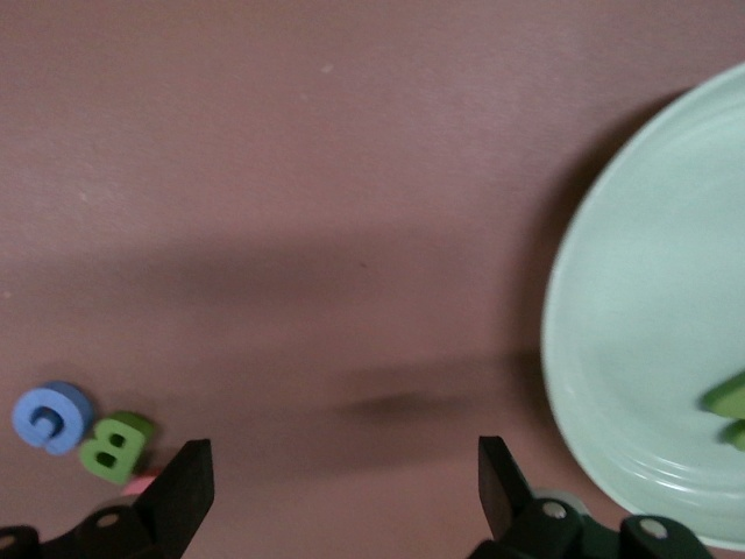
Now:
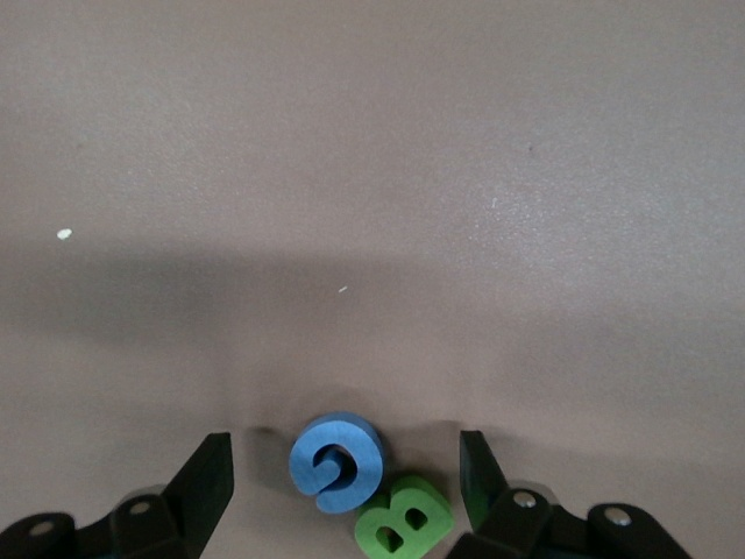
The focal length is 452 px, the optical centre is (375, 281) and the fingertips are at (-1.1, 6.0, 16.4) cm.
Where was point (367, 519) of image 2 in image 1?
[86, 451]
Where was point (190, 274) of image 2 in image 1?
out of view
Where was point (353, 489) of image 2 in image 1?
[67, 434]
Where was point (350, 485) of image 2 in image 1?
[64, 431]
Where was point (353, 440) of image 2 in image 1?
[52, 401]
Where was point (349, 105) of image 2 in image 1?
out of view
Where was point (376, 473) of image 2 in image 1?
[77, 418]
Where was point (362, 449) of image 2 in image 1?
[61, 405]
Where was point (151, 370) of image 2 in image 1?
out of view
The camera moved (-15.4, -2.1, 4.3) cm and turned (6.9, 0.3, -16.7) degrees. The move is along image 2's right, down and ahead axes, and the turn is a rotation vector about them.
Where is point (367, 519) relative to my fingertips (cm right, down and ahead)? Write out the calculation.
Match in image 1: (86, 451)
Lens distortion: small
Without the rotation = (86, 451) rotated by (-6.9, -0.3, 16.7) degrees = (24, 419)
Parallax in x = 24 − 367 = -343 px
Pixels from centre = 24 − 375 = -351 px
Depth = (focal length × move right − pixels from centre × move ahead) ÷ parallax = (452 × (-15.4) − (-351) × 4.3) ÷ (-343) = (-6960.8 − (-1509.3)) ÷ (-343) = -5451.5 ÷ (-343) = 15.9 cm
Right of the camera = (x − centre x) × depth ÷ focal length = (367 − 375) × 15.9 ÷ 452 = -0.3 cm
Down from the camera = (y − centre y) × depth ÷ focal length = (519 − 281) × 15.9 ÷ 452 = 8.4 cm
Offset = (right, down, depth) − fingertips = (-0.3, 8.4, 15.9) − (-1.1, 6.0, 16.4) = (0.8, 2.4, -0.5) cm
Between the fingers? no
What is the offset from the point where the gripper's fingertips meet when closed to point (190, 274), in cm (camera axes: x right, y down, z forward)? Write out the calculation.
Match in image 1: out of view, so can't triangulate
Estimated depth ≈ 16.1 cm
Right of the camera = (x − centre x) × depth ÷ focal length = (190 − 375) × 16.1 ÷ 452 = -6.6 cm
Down from the camera = (y − centre y) × depth ÷ focal length = (274 − 281) × 16.1 ÷ 452 = -0.2 cm
Offset = (right, down, depth) − fingertips = (-6.6, -0.2, 16.1) − (-1.1, 6.0, 16.4) = (-5.5, -6.2, -0.3) cm
Between the fingers? no
